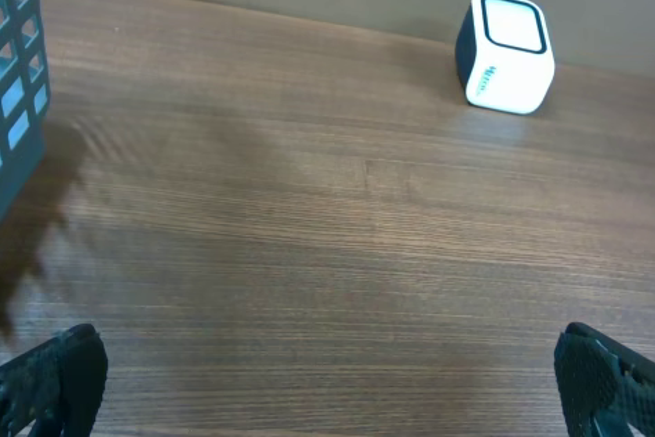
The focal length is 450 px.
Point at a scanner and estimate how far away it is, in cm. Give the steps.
Location: (509, 53)
Edge pixels: (457, 43), (554, 63)
Size in pixels = √((554 − 457)² + (63 − 43)²) = 99 px
Physical size ≈ 11.1 cm
Distance = focal length × physical size / size in pixels = 450 × 11.1 / 99 = 50.5 cm
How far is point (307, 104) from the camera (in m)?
0.431
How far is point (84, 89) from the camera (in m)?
0.380
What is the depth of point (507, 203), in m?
0.380
